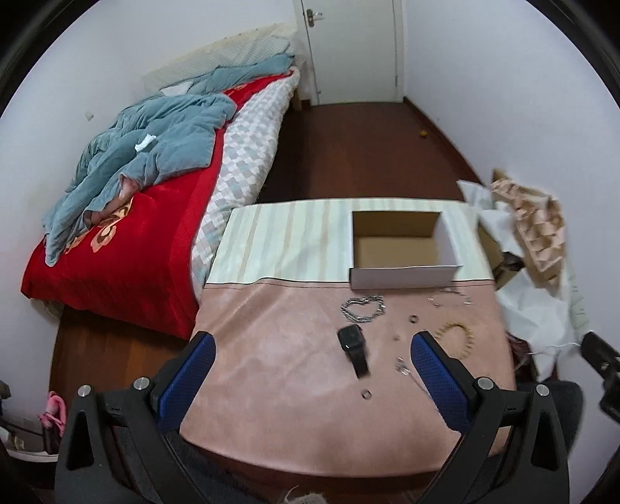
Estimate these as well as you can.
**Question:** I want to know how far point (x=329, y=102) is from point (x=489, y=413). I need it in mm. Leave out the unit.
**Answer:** 2524

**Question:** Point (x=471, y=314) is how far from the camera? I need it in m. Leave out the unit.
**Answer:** 0.340

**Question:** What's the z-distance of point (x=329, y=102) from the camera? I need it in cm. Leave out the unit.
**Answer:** 196.7

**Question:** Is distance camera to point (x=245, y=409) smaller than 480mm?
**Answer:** yes

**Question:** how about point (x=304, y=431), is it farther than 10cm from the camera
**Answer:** yes

